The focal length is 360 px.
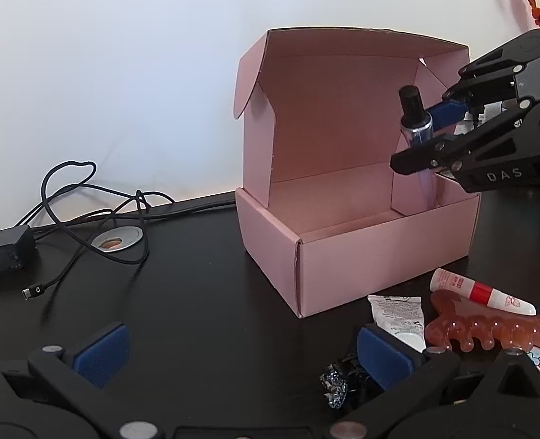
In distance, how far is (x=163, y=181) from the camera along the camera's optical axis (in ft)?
1.507

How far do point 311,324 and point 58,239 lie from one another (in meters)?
0.320

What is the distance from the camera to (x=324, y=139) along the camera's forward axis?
296 millimetres

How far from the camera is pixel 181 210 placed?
412 mm

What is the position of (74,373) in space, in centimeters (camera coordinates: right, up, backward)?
(-4.7, -3.7, -7.1)

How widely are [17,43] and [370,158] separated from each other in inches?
17.64

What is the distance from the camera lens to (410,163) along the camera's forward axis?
0.734ft

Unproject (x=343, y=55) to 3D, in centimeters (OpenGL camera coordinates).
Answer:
(5.6, 12.3, -24.5)

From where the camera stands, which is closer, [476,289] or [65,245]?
[476,289]

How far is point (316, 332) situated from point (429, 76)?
0.232m

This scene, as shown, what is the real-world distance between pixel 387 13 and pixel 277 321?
1.633ft

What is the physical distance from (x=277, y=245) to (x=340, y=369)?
3.82 inches

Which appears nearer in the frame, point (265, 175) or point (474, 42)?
point (265, 175)

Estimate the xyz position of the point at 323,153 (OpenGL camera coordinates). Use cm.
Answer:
(4.7, 5.7, -30.5)

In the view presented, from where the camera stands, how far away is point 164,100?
1.398 ft

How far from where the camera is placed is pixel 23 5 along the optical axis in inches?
12.49

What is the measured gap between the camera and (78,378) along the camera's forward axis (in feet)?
0.229

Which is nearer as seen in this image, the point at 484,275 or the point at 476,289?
the point at 476,289

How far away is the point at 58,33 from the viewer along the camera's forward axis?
1.149 feet

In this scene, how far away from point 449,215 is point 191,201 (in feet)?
1.034

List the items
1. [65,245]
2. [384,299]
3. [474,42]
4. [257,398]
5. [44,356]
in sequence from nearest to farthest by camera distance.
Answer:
[44,356]
[257,398]
[384,299]
[65,245]
[474,42]

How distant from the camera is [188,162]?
463 mm

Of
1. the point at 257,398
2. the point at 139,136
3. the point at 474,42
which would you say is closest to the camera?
the point at 257,398
